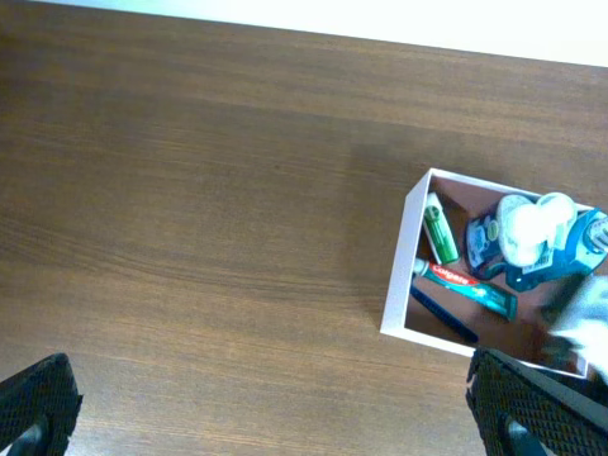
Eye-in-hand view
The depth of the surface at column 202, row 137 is 0.59 meters.
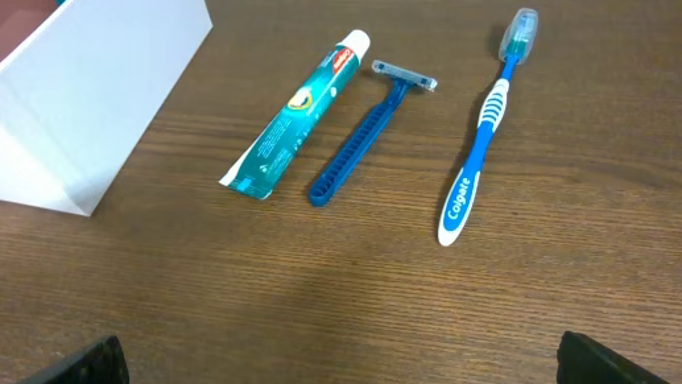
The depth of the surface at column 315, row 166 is 0.26 meters.
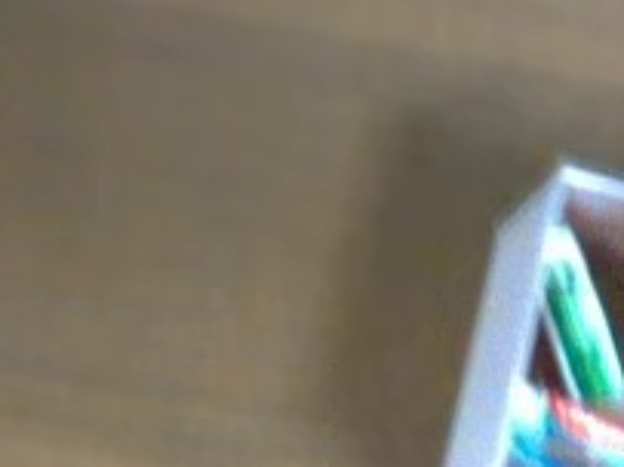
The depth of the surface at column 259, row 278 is 0.56 meters.
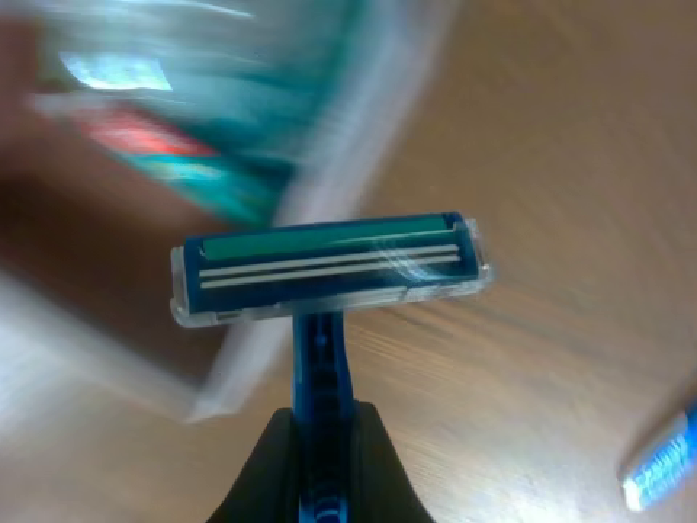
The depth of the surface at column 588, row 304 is 0.26 meters.
